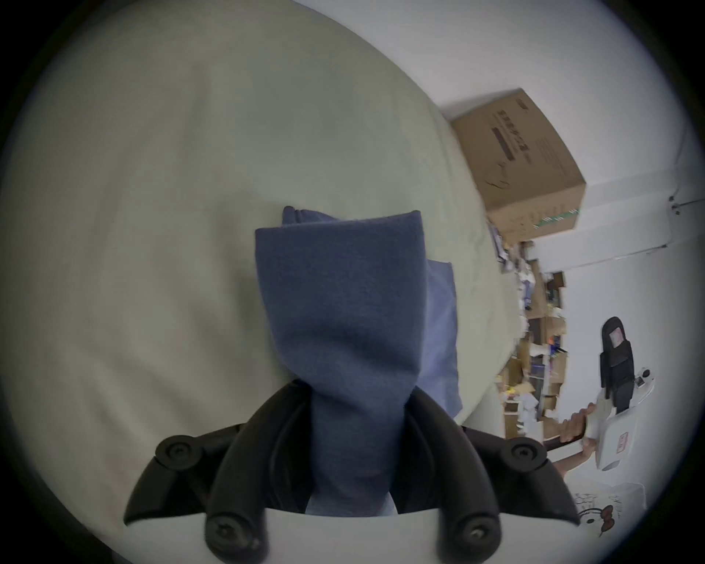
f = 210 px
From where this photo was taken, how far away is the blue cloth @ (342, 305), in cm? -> Around 8.0 cm.
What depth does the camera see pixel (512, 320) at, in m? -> Depth: 0.700 m.
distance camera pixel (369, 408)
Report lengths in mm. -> It's roughly 74 mm from the lens.
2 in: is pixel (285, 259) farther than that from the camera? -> yep
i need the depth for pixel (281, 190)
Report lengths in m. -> It's roughly 0.142 m from the lens.
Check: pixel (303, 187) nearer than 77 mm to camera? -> nope
